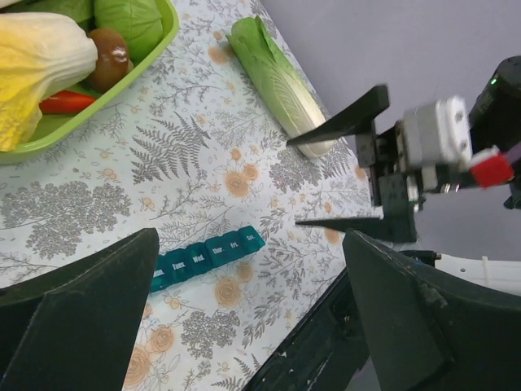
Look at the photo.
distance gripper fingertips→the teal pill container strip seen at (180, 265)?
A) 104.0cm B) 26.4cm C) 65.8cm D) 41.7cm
B
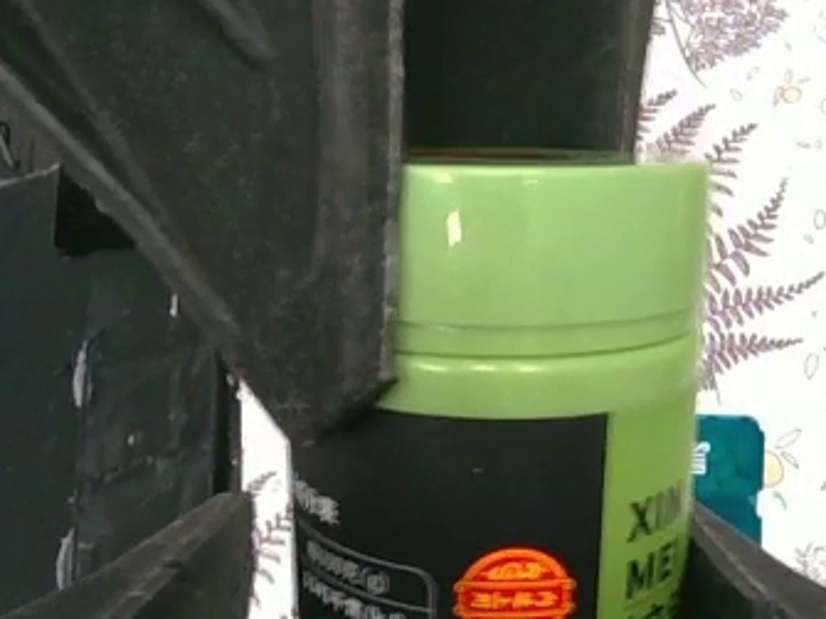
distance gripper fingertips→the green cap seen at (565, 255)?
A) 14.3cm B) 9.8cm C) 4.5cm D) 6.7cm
D
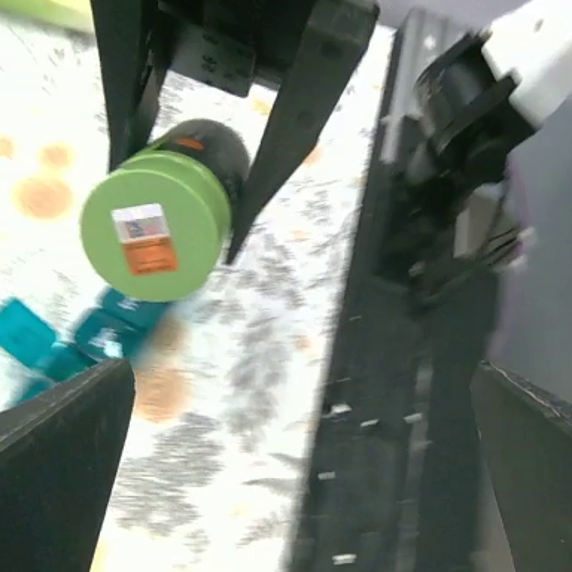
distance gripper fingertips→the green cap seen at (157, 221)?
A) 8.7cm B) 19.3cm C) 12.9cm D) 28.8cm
A
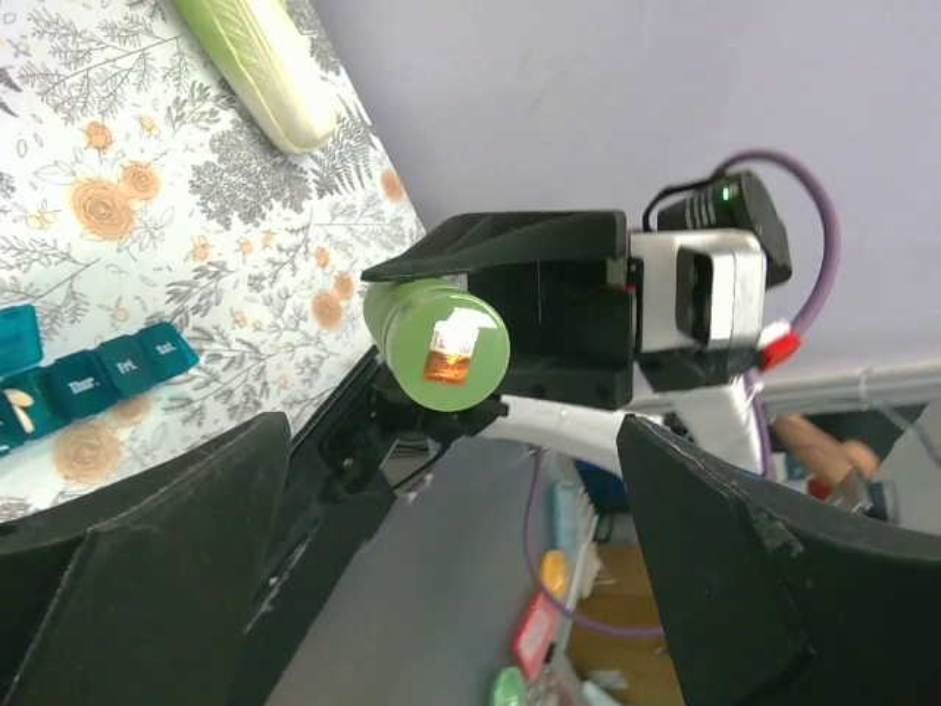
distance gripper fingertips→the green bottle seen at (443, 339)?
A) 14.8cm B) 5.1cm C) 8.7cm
C
